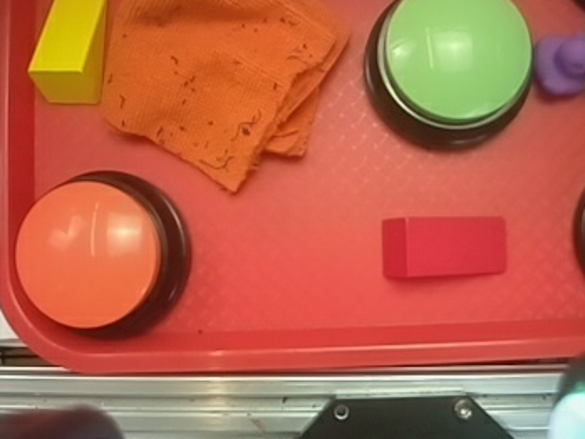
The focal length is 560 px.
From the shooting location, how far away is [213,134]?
0.947 feet

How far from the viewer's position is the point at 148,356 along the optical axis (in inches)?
11.05

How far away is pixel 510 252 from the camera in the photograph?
0.285 metres

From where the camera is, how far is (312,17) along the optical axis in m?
0.275

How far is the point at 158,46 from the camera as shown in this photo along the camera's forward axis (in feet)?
0.917

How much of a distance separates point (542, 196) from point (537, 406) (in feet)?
0.361

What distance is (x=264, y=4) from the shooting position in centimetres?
27.1

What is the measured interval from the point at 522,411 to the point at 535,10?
21.6cm

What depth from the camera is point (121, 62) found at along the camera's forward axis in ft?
0.939

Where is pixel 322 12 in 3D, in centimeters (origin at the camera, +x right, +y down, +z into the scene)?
(1.4, -10.3, 27.7)

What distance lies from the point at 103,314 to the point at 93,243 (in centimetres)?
3.4

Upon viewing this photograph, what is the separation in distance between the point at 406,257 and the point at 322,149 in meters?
0.074

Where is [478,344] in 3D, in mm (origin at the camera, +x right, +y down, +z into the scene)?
(93, 63, 268)

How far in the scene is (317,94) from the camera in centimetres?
29.4

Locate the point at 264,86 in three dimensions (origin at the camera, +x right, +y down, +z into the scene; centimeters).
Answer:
(-1.4, -6.5, 27.4)

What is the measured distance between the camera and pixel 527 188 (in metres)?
0.287

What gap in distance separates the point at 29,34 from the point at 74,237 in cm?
12.5

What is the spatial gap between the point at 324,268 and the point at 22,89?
0.617 ft
